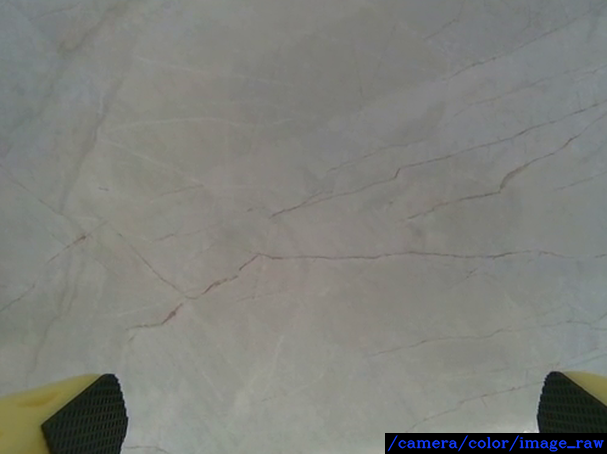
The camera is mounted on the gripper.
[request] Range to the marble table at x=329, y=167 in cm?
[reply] 17.3 centimeters.
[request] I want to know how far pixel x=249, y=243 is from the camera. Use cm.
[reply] 18.4 centimeters.
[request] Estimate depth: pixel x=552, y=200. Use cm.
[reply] 14.9 centimeters.
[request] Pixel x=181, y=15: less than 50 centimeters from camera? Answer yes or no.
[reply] Yes.
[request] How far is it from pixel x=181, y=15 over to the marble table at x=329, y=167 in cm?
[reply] 8.8 centimeters.
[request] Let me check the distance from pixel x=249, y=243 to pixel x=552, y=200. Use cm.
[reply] 10.7 centimeters.
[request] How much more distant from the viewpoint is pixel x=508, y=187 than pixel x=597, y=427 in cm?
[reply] 8.0 centimeters.
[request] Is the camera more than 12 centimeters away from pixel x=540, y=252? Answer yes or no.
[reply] Yes.
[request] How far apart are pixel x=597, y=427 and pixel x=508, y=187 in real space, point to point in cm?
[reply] 9.4 centimeters.
